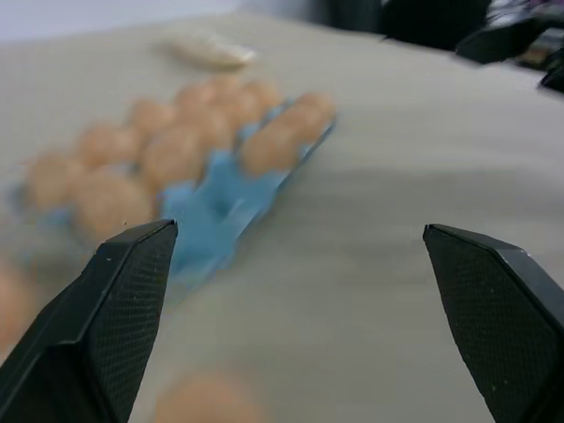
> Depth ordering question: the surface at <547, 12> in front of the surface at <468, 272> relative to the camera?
No.
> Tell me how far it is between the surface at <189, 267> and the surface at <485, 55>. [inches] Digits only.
10.5
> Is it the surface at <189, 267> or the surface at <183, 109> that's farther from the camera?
surface at <183, 109>
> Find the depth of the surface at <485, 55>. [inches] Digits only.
11.1
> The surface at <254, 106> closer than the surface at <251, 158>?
No.
